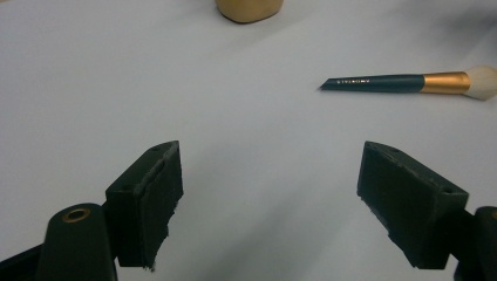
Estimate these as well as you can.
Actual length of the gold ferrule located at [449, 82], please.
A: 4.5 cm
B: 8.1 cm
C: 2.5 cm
A
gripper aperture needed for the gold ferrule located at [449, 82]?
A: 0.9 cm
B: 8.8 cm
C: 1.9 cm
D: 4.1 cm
C
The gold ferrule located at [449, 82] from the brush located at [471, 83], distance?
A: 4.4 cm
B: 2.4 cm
B
